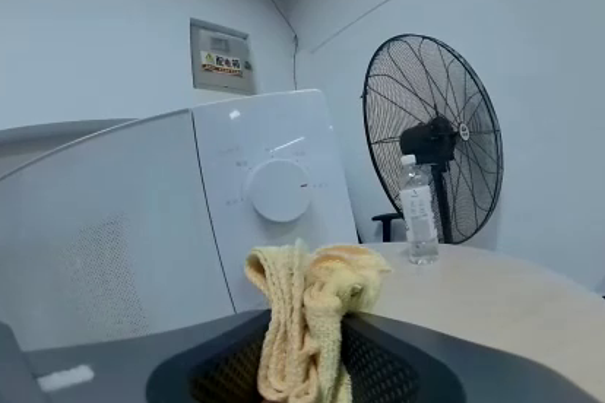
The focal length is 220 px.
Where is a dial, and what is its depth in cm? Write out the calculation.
Location: (278, 192)
Opposite edges: (244, 191), (309, 191)
Span in the image = 309 − 244 = 65 px
Real span ≈ 3.8 cm
Distance from the camera = focal length × real span / span in the image = 220 × 3.8 / 65 = 12.9 cm
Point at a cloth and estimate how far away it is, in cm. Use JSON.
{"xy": [307, 335], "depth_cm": 8.2}
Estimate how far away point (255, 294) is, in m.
0.14
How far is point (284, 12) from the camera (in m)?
1.65
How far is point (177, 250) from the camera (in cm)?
12.8
